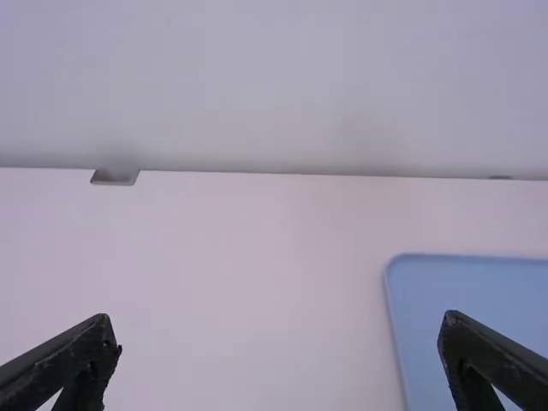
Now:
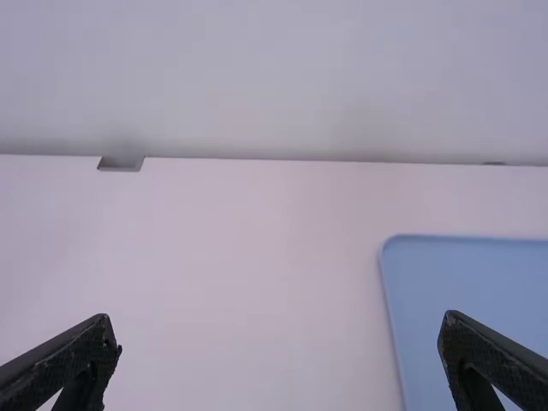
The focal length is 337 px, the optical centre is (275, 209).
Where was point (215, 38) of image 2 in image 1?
[214, 50]
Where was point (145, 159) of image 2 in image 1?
[141, 172]
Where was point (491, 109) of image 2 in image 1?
[496, 123]
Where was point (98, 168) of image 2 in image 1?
[91, 181]
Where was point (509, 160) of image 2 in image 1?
[512, 175]
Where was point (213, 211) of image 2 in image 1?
[211, 227]
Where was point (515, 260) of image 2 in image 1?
[523, 280]
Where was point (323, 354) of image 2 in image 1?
[326, 381]
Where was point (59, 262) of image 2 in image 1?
[48, 281]
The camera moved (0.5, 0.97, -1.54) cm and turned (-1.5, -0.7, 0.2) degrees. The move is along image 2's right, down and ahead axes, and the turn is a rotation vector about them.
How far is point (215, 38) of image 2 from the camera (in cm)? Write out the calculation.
Same point in image 1: (214, 50)
Lens distortion: small
Without the rotation = (214, 50) rotated by (1.5, 0.7, -0.2) degrees = (217, 40)
Shift in x = 217 - 215 = 2 px, too small to triangulate
Depth by eye: about 39.8 cm
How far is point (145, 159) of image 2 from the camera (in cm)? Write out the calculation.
Same point in image 1: (141, 172)
Lens distortion: small
Without the rotation = (141, 172) rotated by (1.5, 0.7, -0.2) degrees = (145, 164)
Shift in y = 164 - 159 = 5 px, too small to triangulate
Depth by eye: about 50.4 cm
